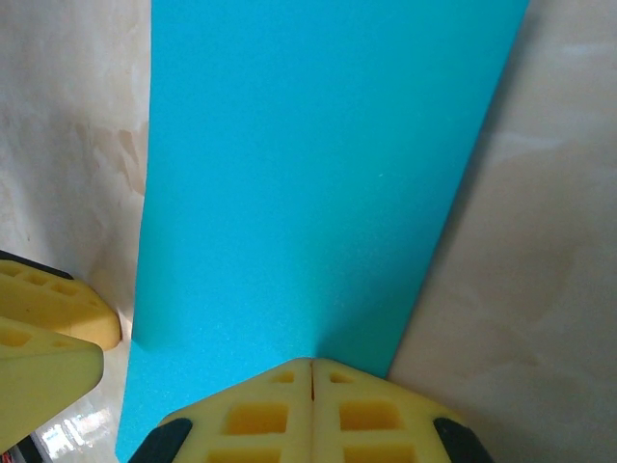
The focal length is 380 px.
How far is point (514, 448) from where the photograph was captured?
6.7 centimetres

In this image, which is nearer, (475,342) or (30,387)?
(475,342)

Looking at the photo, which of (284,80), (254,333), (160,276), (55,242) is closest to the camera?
(284,80)

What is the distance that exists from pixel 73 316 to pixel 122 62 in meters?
0.10

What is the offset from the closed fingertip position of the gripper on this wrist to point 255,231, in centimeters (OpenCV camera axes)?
(-1.4, -3.6, 0.4)

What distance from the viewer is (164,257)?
12.7cm

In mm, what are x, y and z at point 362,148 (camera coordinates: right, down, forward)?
(11, -17, 74)

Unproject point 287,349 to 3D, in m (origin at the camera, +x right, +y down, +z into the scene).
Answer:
(-0.005, 0.029, 0.098)

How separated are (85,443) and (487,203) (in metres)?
0.27

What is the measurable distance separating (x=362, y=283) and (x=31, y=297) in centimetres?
14.4

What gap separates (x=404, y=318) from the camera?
2.96 inches

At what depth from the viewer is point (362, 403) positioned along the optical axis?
7.1 cm

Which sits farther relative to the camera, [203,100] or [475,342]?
[203,100]

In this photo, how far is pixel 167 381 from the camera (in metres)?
0.14

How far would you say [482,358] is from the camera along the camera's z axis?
6.7 cm

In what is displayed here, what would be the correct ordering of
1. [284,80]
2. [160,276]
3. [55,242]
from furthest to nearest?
[55,242] → [160,276] → [284,80]

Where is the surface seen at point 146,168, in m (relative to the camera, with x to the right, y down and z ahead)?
(-0.054, -0.022, 0.125)

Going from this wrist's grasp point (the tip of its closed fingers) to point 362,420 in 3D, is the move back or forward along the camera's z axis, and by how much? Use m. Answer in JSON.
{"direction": "back", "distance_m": 0.021}

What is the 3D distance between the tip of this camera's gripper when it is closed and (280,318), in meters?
0.02

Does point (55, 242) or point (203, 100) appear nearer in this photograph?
point (203, 100)

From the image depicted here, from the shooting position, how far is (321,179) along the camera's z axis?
82 millimetres

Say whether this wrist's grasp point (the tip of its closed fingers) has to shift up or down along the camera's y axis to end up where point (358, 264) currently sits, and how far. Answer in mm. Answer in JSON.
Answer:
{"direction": "up", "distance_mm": 29}

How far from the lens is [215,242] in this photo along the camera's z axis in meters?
0.11

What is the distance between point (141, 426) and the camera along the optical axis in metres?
0.16

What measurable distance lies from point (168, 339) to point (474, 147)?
0.12 metres

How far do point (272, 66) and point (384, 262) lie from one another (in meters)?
0.05
